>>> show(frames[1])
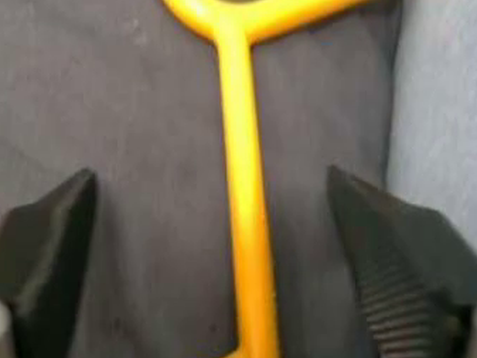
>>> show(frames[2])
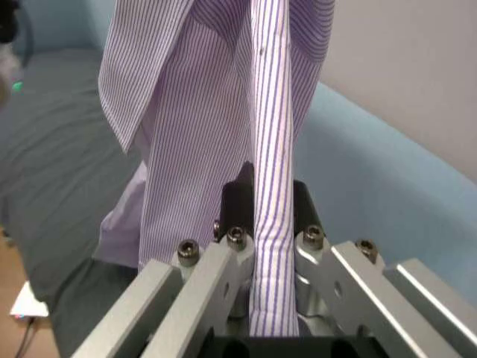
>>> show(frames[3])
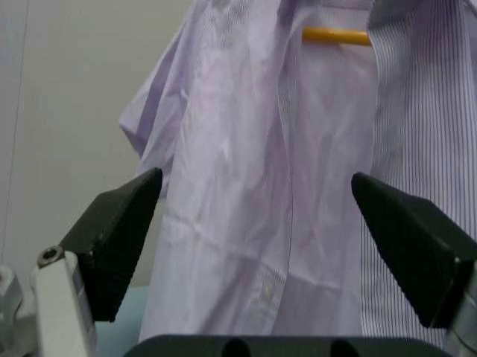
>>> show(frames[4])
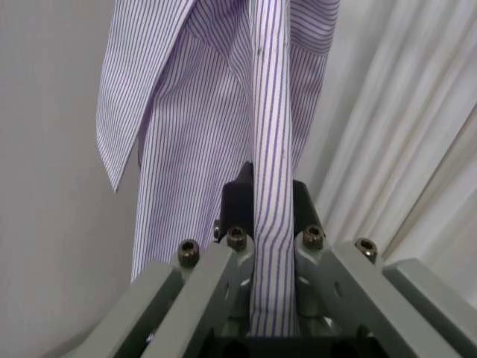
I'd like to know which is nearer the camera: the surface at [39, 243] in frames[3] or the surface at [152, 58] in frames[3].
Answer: surface at [39, 243] in frames[3]
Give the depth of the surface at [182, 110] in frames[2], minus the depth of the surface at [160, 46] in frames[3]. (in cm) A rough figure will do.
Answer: -43
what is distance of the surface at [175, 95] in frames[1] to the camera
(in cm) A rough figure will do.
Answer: 16
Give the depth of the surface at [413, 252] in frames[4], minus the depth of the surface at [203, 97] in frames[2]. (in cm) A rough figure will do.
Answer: 30
